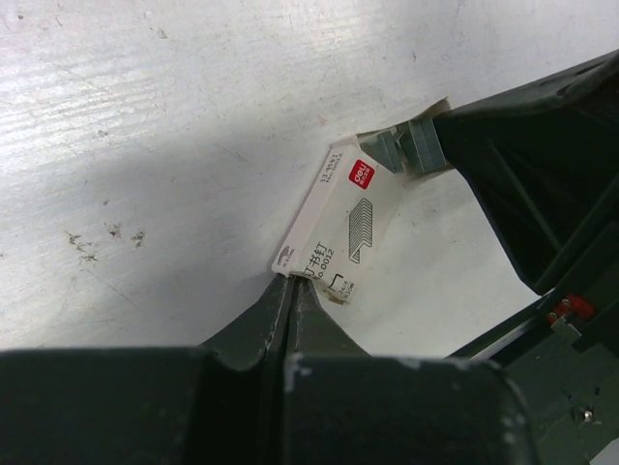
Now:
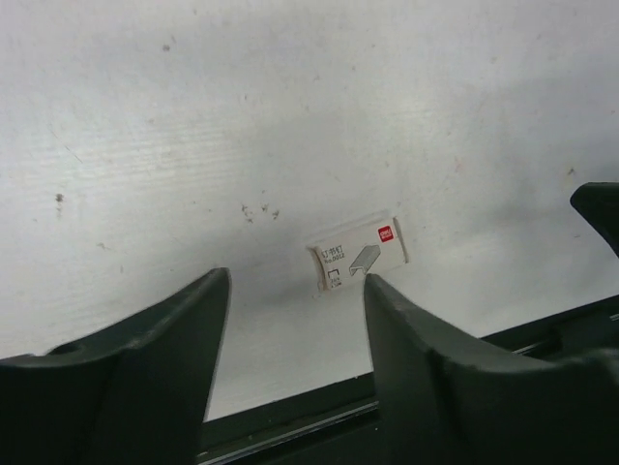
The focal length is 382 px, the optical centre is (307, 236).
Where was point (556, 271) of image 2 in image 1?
hidden
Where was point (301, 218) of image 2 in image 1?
[187, 236]
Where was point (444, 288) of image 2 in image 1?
[421, 291]
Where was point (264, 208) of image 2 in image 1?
[114, 232]
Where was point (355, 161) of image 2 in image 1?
[268, 123]
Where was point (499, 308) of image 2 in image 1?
[491, 300]
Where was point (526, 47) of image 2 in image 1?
out of view
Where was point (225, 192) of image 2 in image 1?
[27, 216]
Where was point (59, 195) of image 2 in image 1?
out of view
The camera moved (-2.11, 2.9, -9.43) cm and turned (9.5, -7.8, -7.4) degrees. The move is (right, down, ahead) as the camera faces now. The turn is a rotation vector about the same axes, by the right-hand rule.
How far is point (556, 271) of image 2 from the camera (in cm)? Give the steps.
Same point in image 1: hidden, so can't triangulate
Depth ≈ 28.8 cm
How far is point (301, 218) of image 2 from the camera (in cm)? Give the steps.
Same point in image 1: (187, 236)
Lens distortion: small
Corrected for the turn = (187, 236) rotated by (-9.5, 7.8, 7.4) degrees = (238, 287)
Parallax in y = 287 - 218 = 69 px
Pixels from centre = 287 - 236 = 51 px
Depth = (focal length × move down - pixels from centre × move ahead) / parallax = (382 × 2.9 - 51 × (-9.43)) / 69 = (1107.8 - (-480.93)) / 69 = 1588.73 / 69 = 23.0 cm
